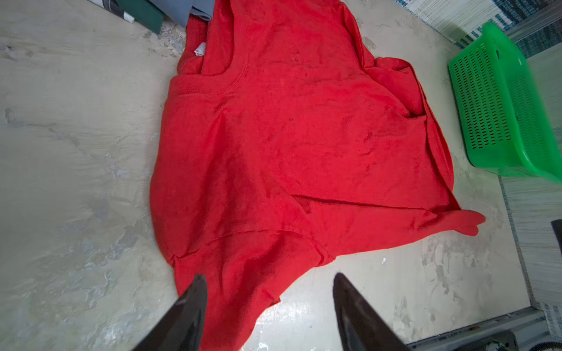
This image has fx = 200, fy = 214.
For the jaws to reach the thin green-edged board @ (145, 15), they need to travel 13.3 centimetres left, 13.3 centimetres up and 20.0 centimetres forward.
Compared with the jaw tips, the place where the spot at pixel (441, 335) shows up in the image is lower.
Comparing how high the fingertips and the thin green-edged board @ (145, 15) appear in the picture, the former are lower.
